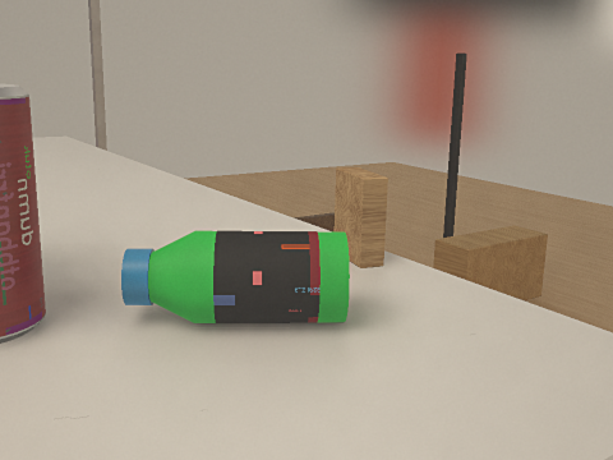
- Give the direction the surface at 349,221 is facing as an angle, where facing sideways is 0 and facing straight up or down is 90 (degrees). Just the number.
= 0
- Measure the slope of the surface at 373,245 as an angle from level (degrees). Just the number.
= 90
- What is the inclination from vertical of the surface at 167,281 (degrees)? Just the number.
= 9
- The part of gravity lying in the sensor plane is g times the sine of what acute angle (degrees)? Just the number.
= 76
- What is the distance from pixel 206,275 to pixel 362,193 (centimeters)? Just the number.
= 15
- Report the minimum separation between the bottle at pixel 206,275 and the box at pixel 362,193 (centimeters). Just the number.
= 7
